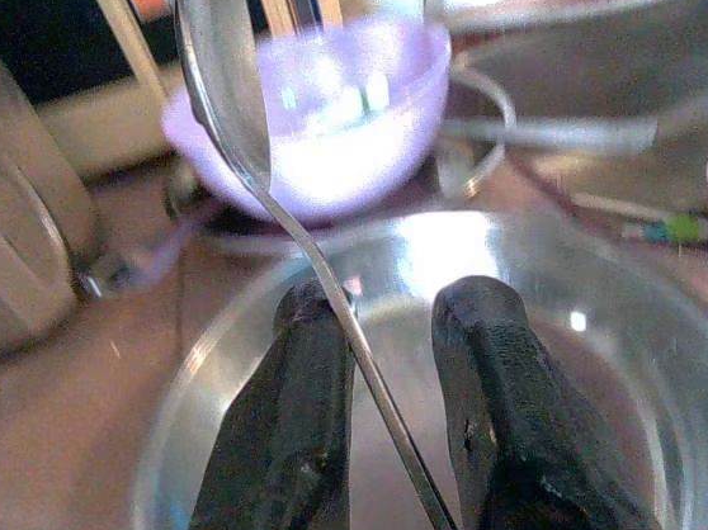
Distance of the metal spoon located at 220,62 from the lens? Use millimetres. Somewhere near 103 millimetres.
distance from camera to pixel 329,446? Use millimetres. It's 60 millimetres away.
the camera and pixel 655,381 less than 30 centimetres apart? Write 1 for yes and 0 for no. 1
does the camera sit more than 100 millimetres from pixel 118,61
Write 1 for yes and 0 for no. 1
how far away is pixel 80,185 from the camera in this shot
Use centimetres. 28.6 centimetres, roughly.
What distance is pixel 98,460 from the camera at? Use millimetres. About 189 millimetres.
